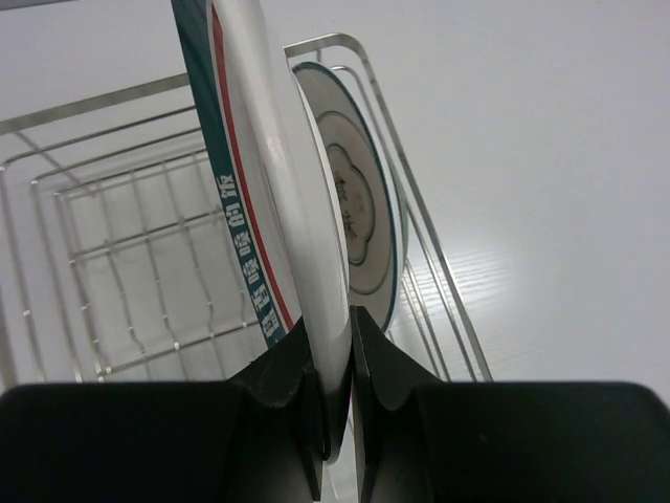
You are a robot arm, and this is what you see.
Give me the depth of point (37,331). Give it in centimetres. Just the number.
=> 37.2
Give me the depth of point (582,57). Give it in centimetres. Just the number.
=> 46.4
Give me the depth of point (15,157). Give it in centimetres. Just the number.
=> 33.9
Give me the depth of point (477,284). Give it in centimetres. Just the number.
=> 40.7
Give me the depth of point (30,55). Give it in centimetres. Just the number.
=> 41.8
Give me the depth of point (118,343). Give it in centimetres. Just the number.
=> 37.5
